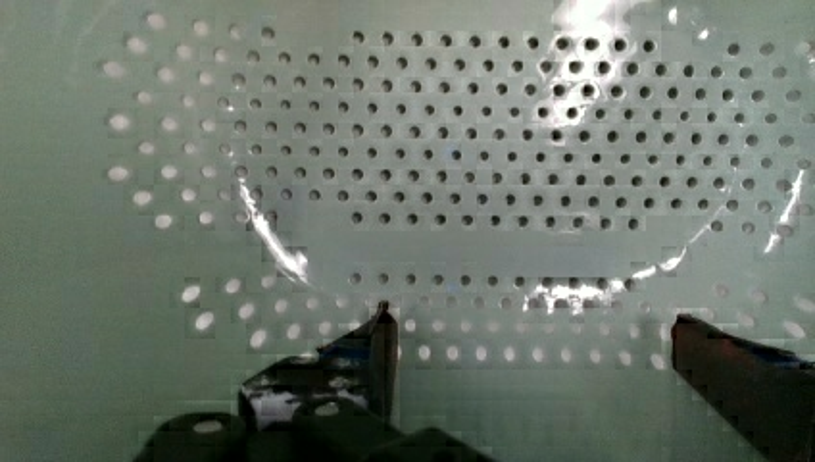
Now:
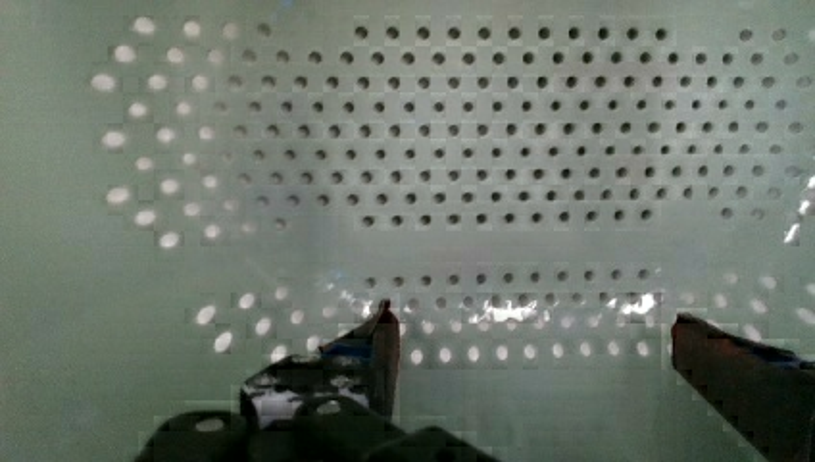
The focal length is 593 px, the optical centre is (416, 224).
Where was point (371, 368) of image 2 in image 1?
on the gripper
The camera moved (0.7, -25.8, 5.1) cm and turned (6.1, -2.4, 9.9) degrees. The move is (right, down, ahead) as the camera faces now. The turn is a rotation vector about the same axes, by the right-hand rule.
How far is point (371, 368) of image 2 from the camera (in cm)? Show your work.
Match in image 1: it moves with the camera, so can't triangulate
Estimated depth ≈ 12.2 cm
